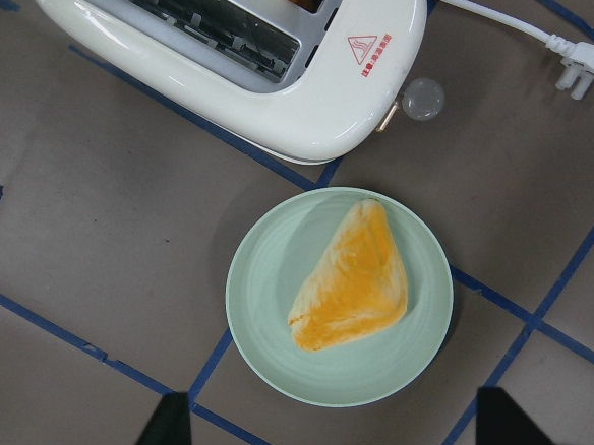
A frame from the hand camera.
Find the real distance, not the image one, between point 429,278 and point 342,3.
approx. 10.0 in
What's the camera depth reading for point 389,185?
approx. 16.5 in
For the log: distance between point 389,185 and point 383,384?
approx. 7.2 in
When you look at this picture and think about how far things are from the camera, which would you say is nearer, point 342,3 or point 383,384?
point 342,3
Please determine how far apart point 488,411 and point 279,267 are.
approx. 11.8 in
Which sits closer to the camera, point 429,278 or point 488,411, in this frame?
point 488,411
